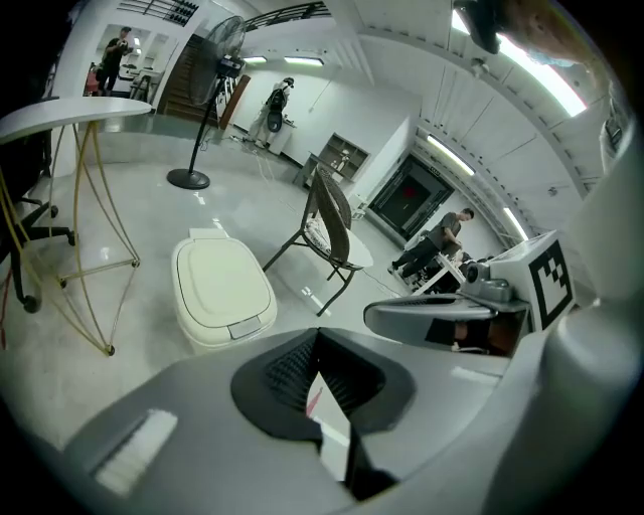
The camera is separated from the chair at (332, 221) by 0.573 meters.
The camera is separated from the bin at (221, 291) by 0.270 meters.
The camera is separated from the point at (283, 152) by 3.022 meters.
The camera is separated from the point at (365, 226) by 3.723 meters.
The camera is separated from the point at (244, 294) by 0.298 meters.
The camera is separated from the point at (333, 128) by 2.456 meters.
